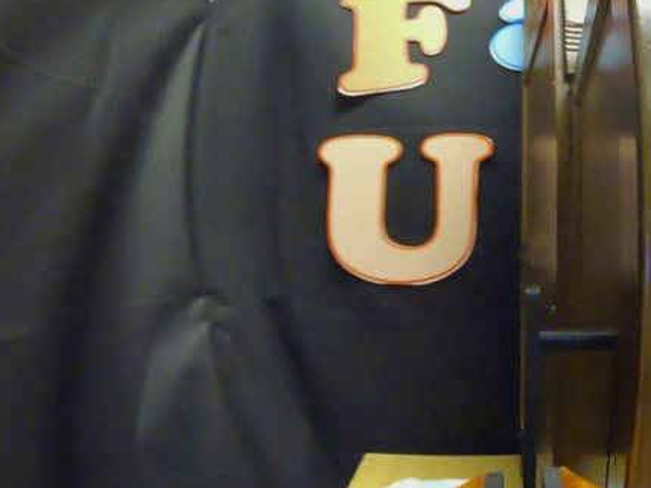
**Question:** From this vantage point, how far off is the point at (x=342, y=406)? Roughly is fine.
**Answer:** 97cm

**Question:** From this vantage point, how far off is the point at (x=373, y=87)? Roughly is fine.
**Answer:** 91cm

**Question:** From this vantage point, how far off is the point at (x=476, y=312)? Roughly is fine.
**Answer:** 87cm

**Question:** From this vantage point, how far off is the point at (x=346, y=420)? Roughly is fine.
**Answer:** 97cm

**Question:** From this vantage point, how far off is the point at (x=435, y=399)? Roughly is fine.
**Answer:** 90cm

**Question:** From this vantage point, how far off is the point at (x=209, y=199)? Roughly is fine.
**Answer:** 94cm

